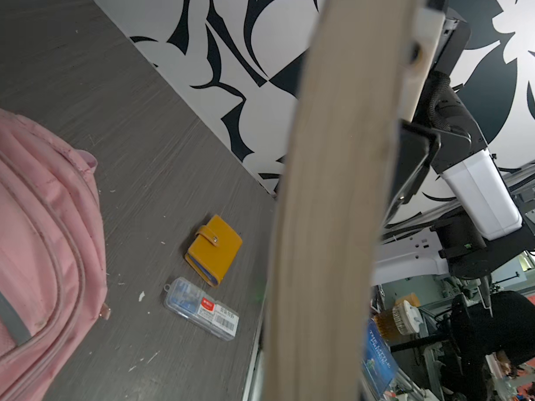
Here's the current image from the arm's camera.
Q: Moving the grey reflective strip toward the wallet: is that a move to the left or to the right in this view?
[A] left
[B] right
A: B
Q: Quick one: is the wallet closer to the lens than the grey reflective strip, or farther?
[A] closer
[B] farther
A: B
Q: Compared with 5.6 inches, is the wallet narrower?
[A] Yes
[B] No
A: A
